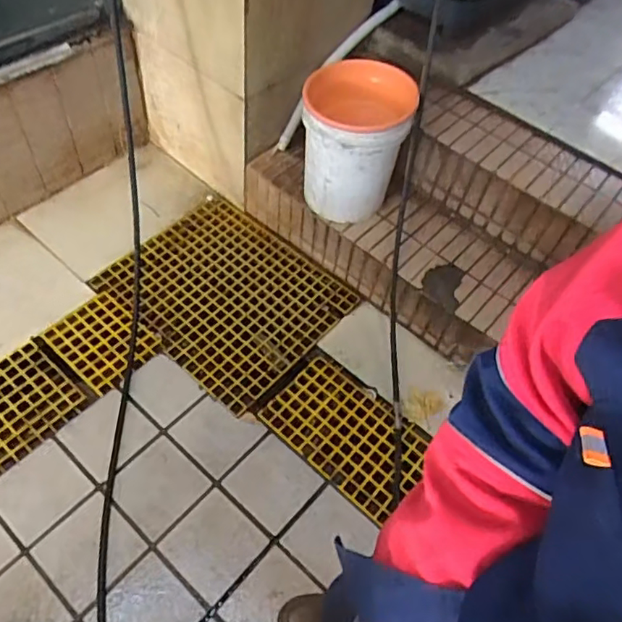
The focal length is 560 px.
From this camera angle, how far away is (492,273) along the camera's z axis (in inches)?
66.23

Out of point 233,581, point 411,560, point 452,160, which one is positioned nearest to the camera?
point 411,560

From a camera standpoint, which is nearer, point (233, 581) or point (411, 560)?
point (411, 560)

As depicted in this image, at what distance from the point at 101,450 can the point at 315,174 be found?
3.246ft

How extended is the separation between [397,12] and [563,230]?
0.94 metres

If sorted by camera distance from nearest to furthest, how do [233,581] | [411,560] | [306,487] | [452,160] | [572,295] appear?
[572,295] < [411,560] < [233,581] < [306,487] < [452,160]

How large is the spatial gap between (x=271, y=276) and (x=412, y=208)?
1.699 feet

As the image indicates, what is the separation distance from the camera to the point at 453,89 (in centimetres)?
181.0

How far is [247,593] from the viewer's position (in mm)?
1347

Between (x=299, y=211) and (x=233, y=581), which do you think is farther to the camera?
(x=299, y=211)

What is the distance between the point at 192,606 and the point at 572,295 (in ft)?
4.21

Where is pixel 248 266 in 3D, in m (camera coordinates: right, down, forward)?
(-0.218, -0.153, 1.930)

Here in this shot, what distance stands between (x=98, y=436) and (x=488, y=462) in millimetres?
1373

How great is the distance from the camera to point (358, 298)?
185.9 cm

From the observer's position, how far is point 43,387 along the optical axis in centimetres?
162.2

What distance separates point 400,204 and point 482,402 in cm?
143.0

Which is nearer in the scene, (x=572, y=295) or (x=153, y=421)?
(x=572, y=295)

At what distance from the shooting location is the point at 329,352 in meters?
1.76

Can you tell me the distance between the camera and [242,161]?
2.06 m

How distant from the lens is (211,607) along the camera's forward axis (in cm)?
132.2

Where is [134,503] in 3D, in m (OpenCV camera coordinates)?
(-0.449, 0.489, 1.424)

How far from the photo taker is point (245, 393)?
65.00 inches

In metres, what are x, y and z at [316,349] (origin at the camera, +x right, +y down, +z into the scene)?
(0.016, 0.120, 1.755)
